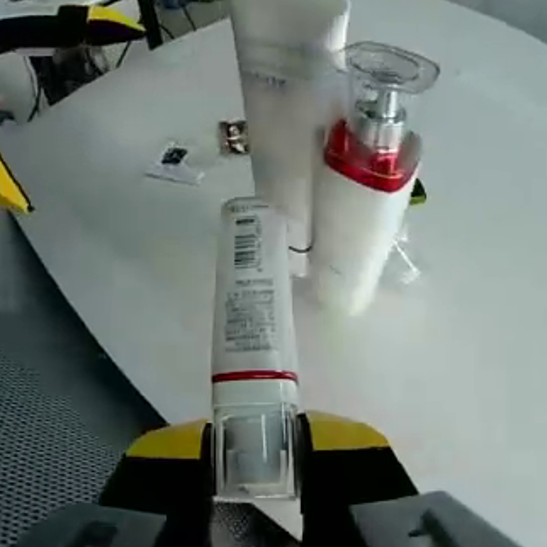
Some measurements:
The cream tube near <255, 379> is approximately 2.7 cm in width.
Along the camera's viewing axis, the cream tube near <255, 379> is 10.8 cm out.
